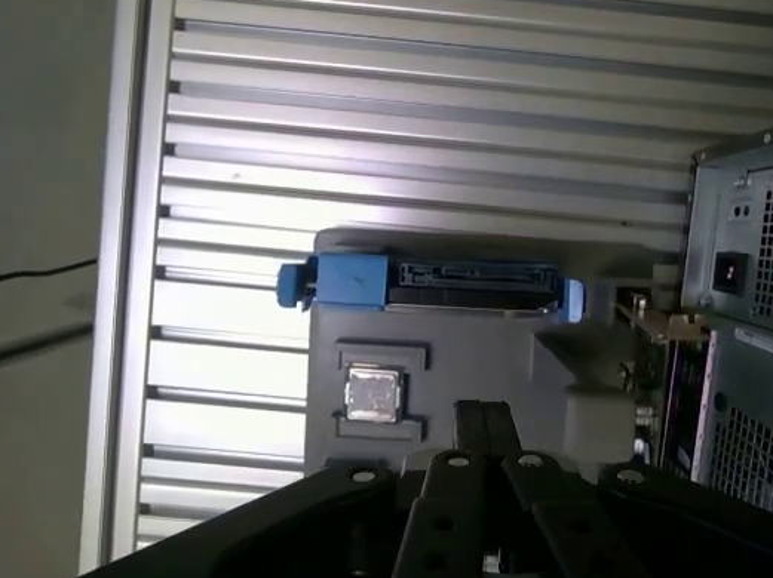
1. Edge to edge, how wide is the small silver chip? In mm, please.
35 millimeters.
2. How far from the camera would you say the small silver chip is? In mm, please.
363 millimeters.
